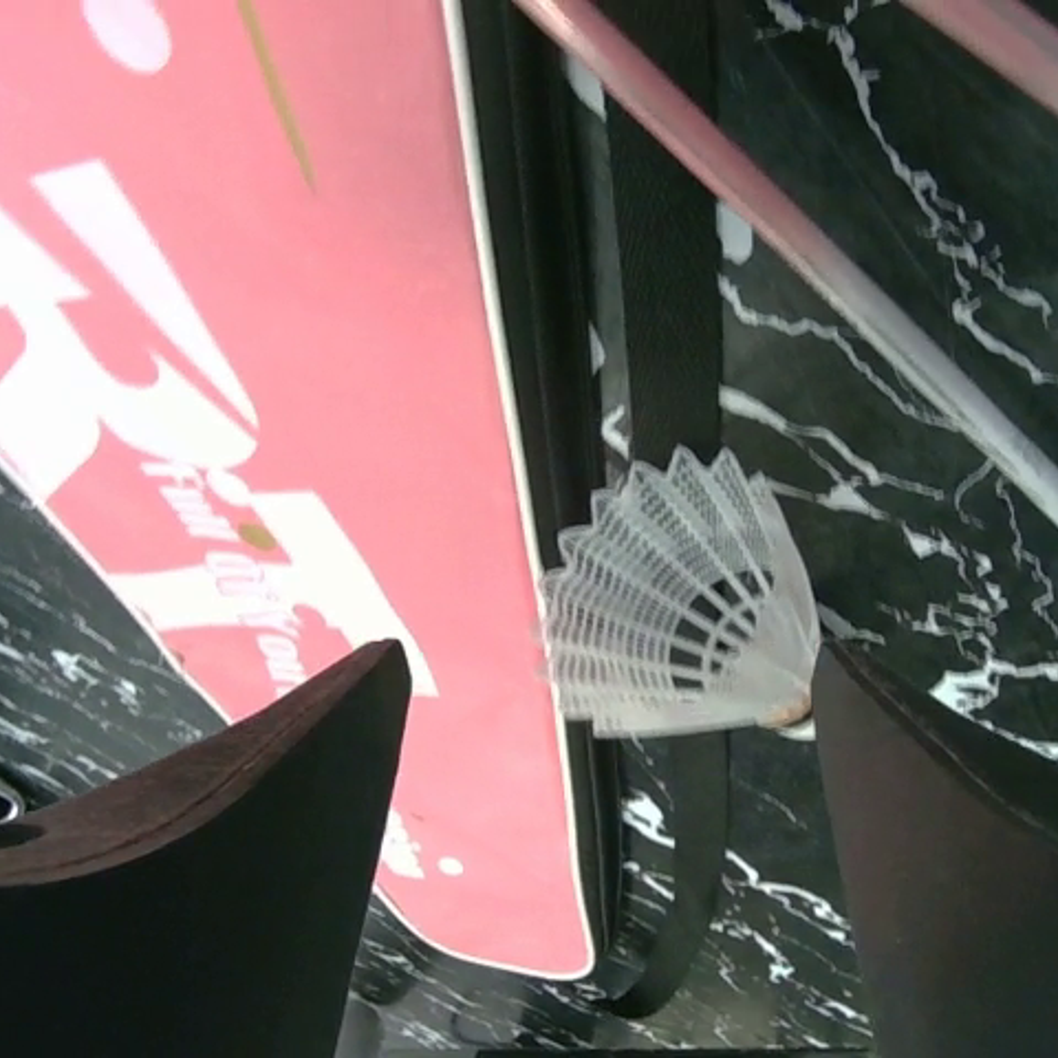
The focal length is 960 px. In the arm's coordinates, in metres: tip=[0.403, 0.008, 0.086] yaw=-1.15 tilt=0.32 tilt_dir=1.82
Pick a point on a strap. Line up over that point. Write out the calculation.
Strap: at (666, 203)
Where the gripper would land: (722, 396)
Offset right in the image ≈ -0.014 m
Offset up in the image ≈ 0.040 m
Image right, in the arm's axes = (cos(yaw), sin(yaw)) = (cos(-1.15), sin(-1.15)) = (0.408, -0.913)
Image up, in the arm's axes = (-sin(yaw), cos(yaw)) = (0.913, 0.408)
Move = offset right × image right + offset up × image up = -0.014 × (0.408, -0.913) + 0.040 × (0.913, 0.408) = (0.031, 0.029) m
New position = tip + move = (0.403, 0.008) + (0.031, 0.029) = (0.434, 0.037) m
Distance to move = √(0.031² + 0.029²) = 0.042 m
Lined up to begin with (within 0.02 m)? 0.042 ≥ 0.02, so no
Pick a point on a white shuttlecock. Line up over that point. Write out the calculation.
White shuttlecock: at (677, 589)
Where the gripper would land: (722, 396)
Offset right in the image ≈ -0.003 m
Offset up in the image ≈ -0.040 m
Image right, in the arm's axes = (cos(yaw), sin(yaw)) = (cos(-1.15), sin(-1.15)) = (0.408, -0.913)
Image up, in the arm's axes = (-sin(yaw), cos(yaw)) = (0.913, 0.408)
Move = offset right × image right + offset up × image up = -0.003 × (0.408, -0.913) + (-0.040) × (0.913, 0.408) = (-0.038, -0.014) m
New position = tip + move = (0.403, 0.008) + (-0.038, -0.014) = (0.365, -0.006) m
Distance to move = √((-0.038)² + (-0.014)²) = 0.040 m
Lined up to begin with (within 0.02 m)? 0.040 ≥ 0.02, so no
